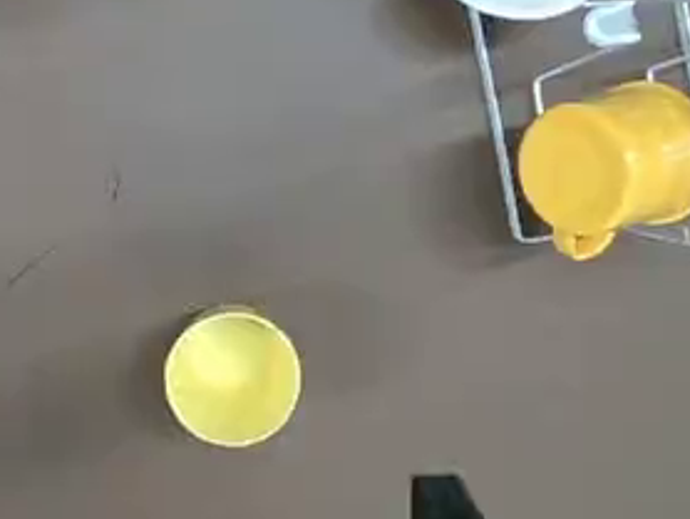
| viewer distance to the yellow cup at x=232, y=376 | 59 cm |
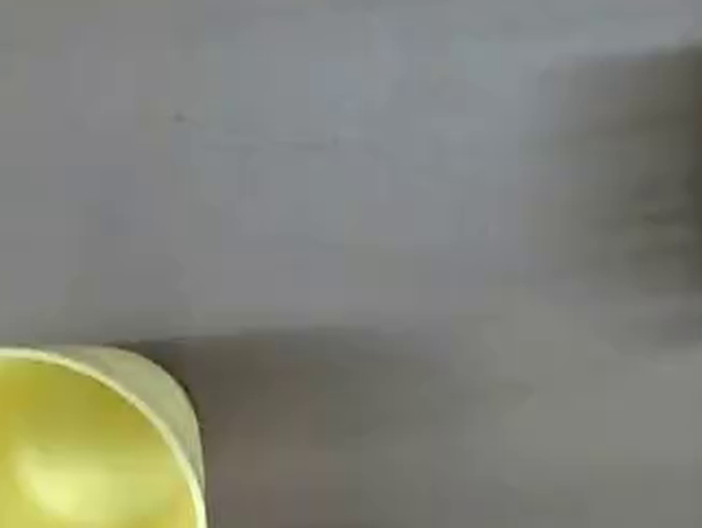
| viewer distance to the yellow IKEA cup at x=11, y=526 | 22 cm |
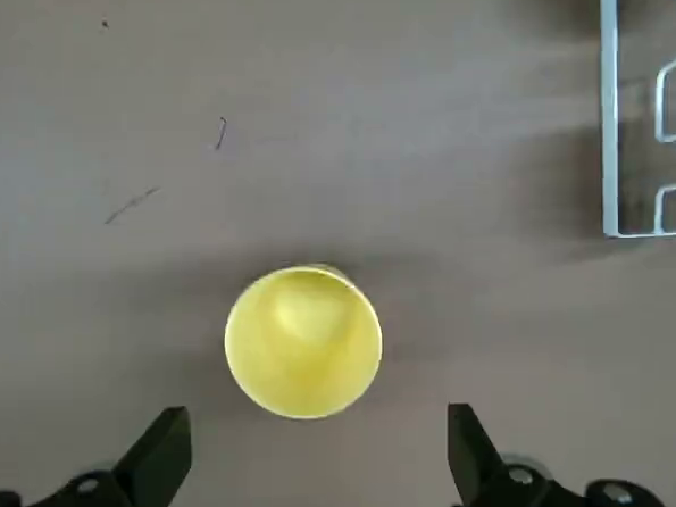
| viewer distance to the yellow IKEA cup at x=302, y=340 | 29 cm |
